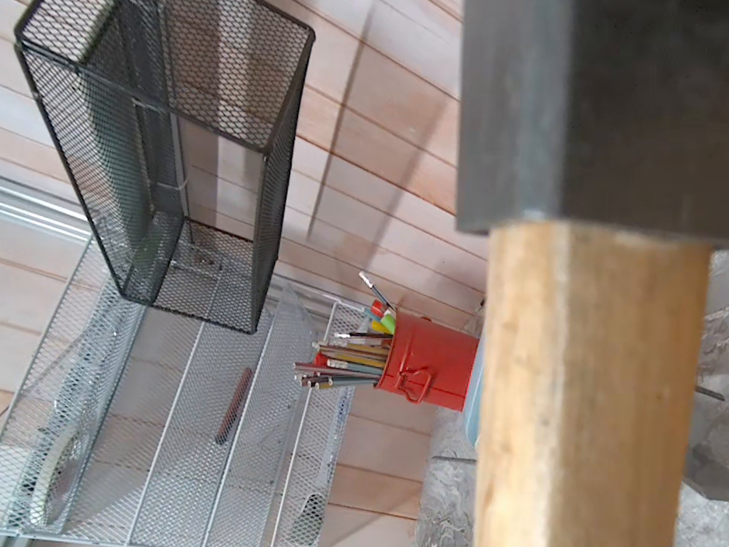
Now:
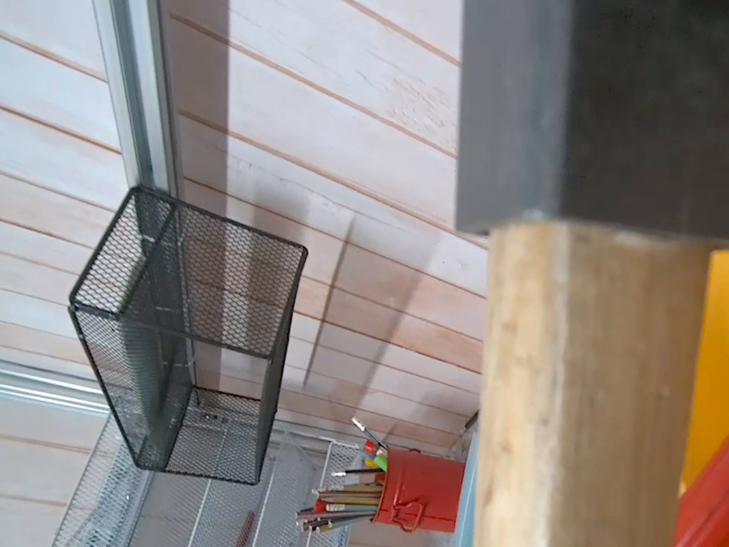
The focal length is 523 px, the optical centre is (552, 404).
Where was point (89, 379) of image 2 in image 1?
[70, 200]
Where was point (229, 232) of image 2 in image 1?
[222, 1]
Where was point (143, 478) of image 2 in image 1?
[131, 315]
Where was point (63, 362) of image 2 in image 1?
[40, 176]
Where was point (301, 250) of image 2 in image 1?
[308, 33]
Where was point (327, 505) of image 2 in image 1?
[327, 360]
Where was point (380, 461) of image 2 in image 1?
[388, 322]
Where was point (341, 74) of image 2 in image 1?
out of view
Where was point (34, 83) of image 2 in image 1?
out of view
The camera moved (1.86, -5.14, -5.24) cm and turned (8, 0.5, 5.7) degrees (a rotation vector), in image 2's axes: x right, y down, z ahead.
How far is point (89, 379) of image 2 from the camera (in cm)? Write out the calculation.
Same point in image 1: (70, 200)
Lens distortion: small, but non-square pixels can throw off triangulation
Depth: about 73.4 cm
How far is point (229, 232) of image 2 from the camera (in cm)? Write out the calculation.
Same point in image 1: (222, 1)
Lens distortion: small, but non-square pixels can throw off triangulation
Depth: about 43.8 cm
